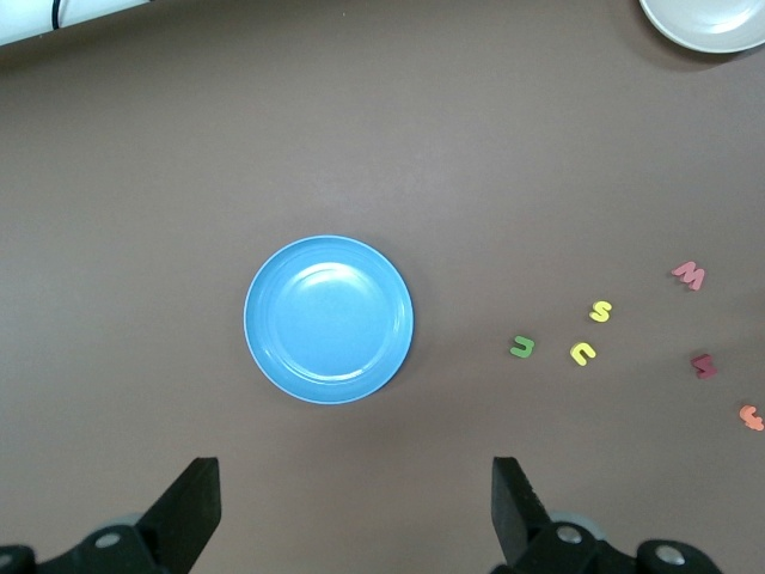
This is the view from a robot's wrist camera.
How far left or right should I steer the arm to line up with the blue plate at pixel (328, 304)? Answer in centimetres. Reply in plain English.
Laterally, the blue plate at pixel (328, 304) lies away from the gripper tips by 6.0cm to the left.

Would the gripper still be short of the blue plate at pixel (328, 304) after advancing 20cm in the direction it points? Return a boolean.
True

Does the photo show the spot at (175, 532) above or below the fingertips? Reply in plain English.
The spot at (175, 532) appears below the fingertips in the photo.

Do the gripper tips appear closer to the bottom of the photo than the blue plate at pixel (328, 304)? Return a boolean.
True.

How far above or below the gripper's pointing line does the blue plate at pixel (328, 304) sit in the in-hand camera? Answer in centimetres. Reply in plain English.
From the hand camera's perspective, the blue plate at pixel (328, 304) is offset from the gripper centerline by 1.3cm up.

